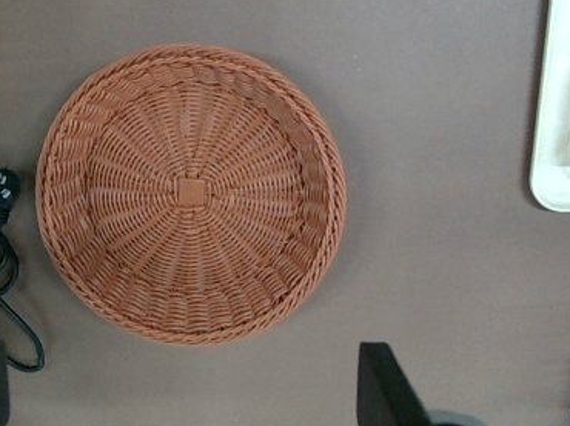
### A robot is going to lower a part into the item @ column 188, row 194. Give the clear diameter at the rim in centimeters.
27.3 cm

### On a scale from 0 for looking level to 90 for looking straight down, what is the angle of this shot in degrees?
74°

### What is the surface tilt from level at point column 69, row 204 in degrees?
59°

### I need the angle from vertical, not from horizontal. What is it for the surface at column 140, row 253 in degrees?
88°

